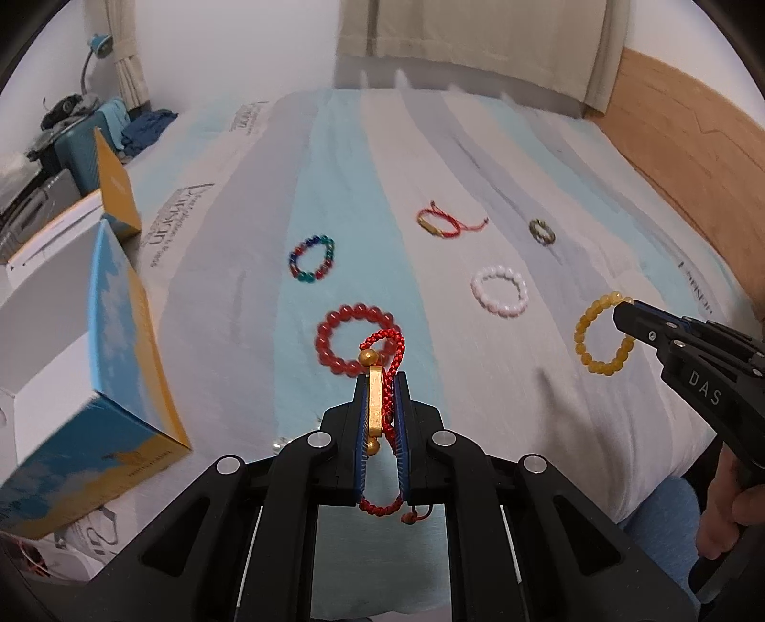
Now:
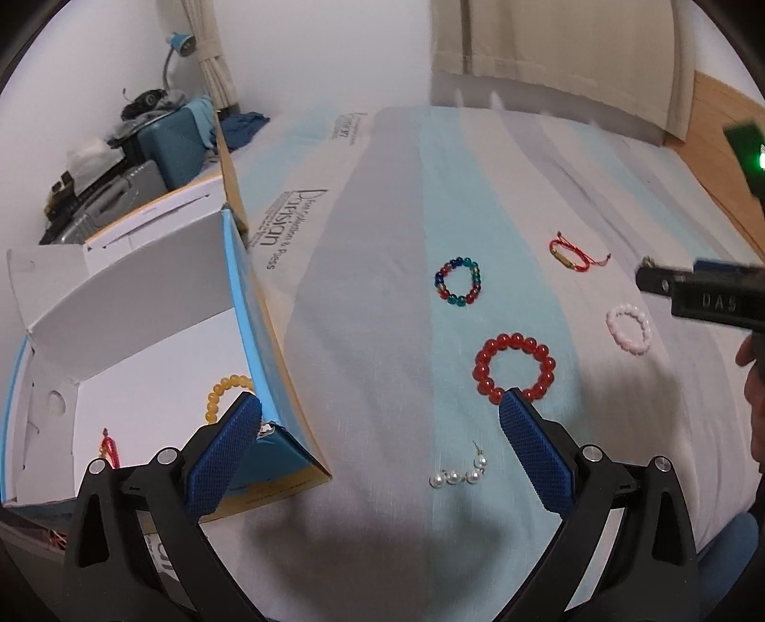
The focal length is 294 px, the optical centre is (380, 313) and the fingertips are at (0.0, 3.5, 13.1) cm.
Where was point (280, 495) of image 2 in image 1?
[155, 468]
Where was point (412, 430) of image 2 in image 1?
[255, 402]
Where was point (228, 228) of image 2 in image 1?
[100, 239]
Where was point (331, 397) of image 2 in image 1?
[189, 378]
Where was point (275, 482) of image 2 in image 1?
[137, 452]
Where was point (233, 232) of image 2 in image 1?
[105, 242]
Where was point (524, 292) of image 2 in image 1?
[378, 262]
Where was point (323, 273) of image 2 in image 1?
[193, 265]
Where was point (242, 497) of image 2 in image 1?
[121, 469]
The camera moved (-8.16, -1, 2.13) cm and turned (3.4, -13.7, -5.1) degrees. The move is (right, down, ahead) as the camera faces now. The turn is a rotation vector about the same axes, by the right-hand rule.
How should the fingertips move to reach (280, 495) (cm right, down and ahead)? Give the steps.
Match in image 1: (155, 468)
Lens distortion: too large to triangulate
Depth ≈ 17.4 cm
Right of the camera ≈ -7.2 cm
Down from the camera ≈ 13.1 cm
From the fingertips = (right, down, depth) − fingertips = (-7.2, 13.1, 17.4) − (0.0, 3.5, 13.1) = (-7.2, 9.6, 4.3) cm
Would closing now pinch that exact spot? no
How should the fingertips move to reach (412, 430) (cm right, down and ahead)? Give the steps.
Match in image 1: (255, 402)
Lens distortion: too large to triangulate
Depth ≈ 21.6 cm
Right of the camera ≈ 2.5 cm
Down from the camera ≈ 9.1 cm
From the fingertips = (right, down, depth) − fingertips = (2.5, 9.1, 21.6) − (0.0, 3.5, 13.1) = (2.5, 5.6, 8.5) cm
Would closing now pinch that exact spot? no
